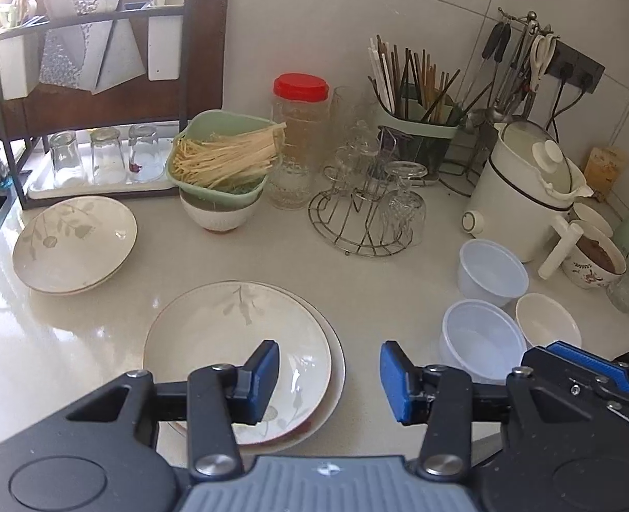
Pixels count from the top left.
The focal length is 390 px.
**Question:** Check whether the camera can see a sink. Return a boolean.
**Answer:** False

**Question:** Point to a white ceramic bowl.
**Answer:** (x=546, y=323)

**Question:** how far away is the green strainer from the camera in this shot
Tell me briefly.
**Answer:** Looks like 459 mm.

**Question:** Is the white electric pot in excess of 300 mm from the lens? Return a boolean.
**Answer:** True

